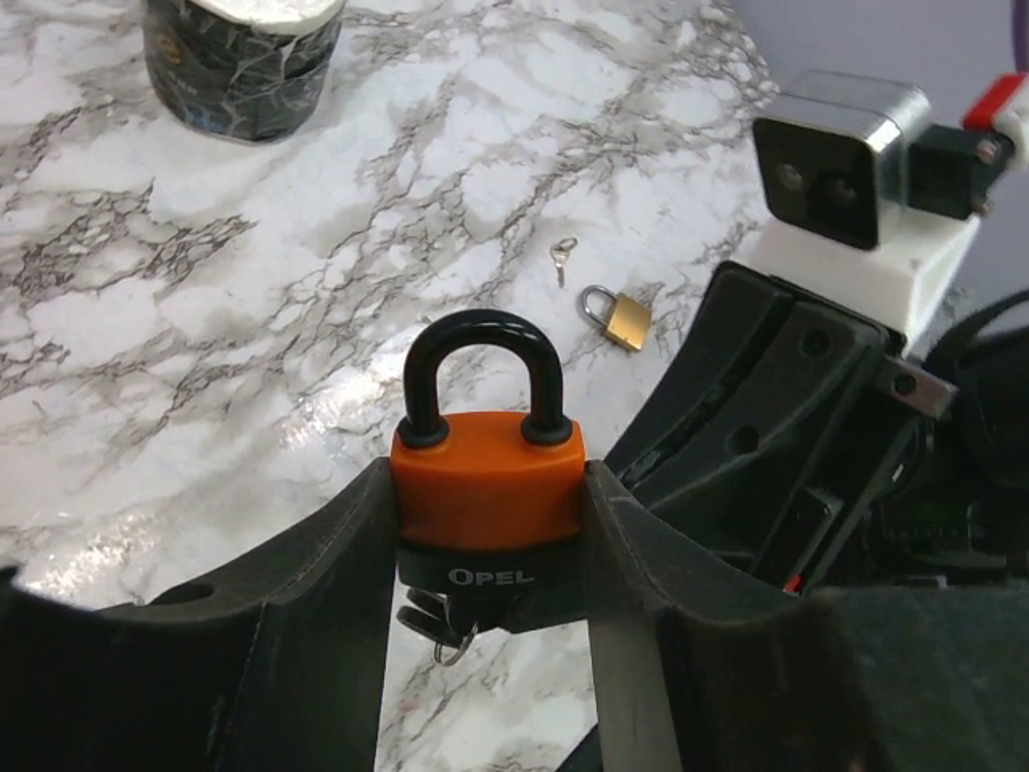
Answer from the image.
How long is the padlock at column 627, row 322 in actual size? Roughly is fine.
close to 6 cm
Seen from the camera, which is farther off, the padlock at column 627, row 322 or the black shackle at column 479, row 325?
Farther: the padlock
